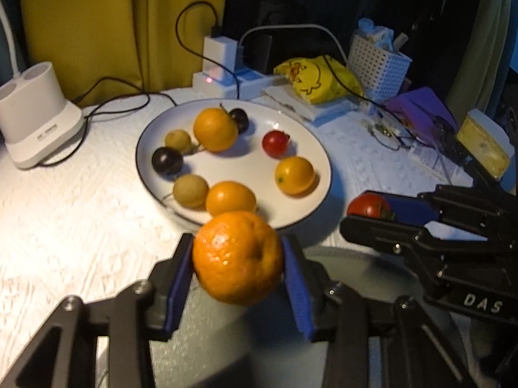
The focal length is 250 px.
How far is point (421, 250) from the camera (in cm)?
9.1
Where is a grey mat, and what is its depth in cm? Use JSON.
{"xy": [359, 266], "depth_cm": 17.7}
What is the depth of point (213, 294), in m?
0.095
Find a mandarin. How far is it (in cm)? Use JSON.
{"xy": [237, 257], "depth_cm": 9.4}
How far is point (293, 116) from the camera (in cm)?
33.0
